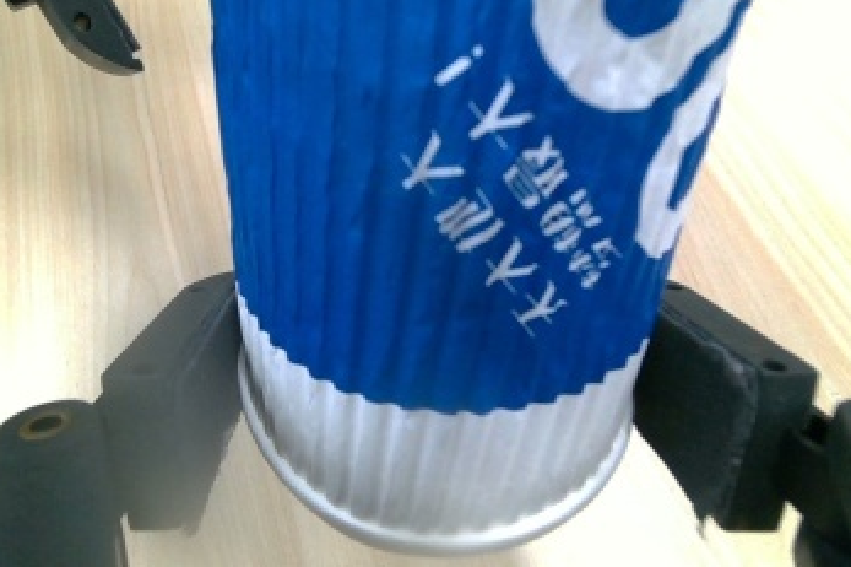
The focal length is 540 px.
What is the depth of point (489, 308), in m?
0.056
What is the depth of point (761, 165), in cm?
20.4
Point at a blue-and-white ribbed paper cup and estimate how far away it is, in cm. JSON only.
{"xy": [469, 119], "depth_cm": 4.7}
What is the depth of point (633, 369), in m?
0.071
